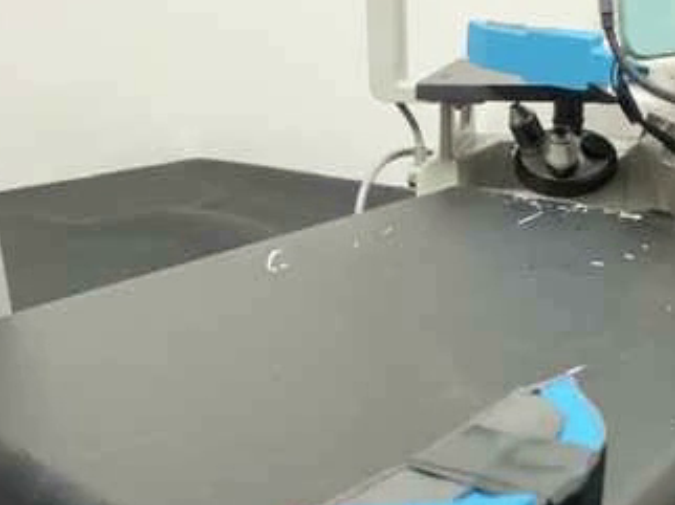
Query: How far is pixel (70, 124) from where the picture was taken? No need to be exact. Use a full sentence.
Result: Measured from the camera, pixel (70, 124) is 110 cm away.
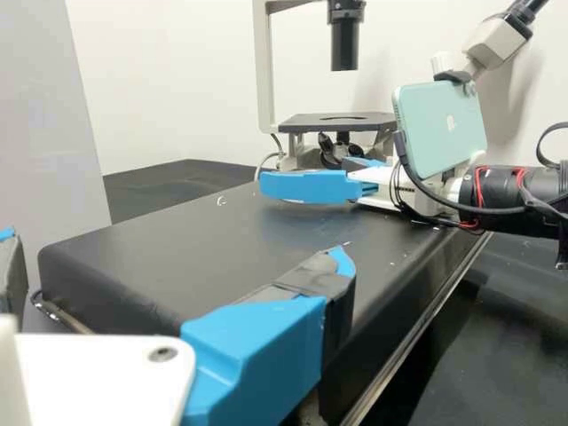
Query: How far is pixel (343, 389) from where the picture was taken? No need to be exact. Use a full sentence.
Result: Measured from the camera, pixel (343, 389) is 20 cm away.
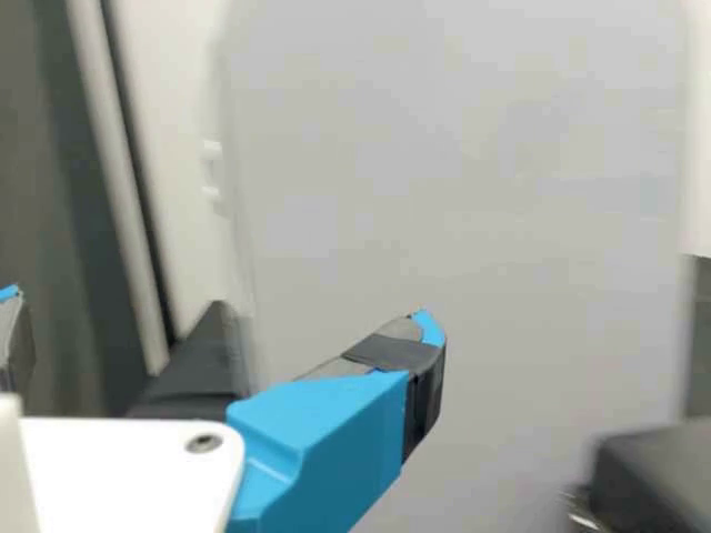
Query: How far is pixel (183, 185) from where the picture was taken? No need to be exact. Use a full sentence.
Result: Measured from the camera, pixel (183, 185) is 222 cm away.
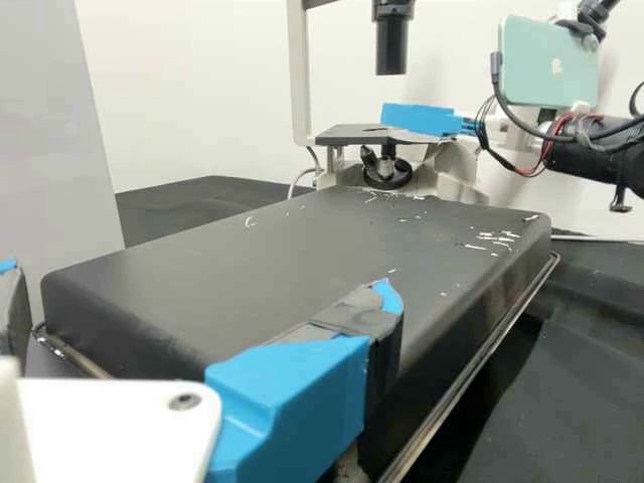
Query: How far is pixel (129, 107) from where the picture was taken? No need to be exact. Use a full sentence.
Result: Measured from the camera, pixel (129, 107) is 100 cm away.
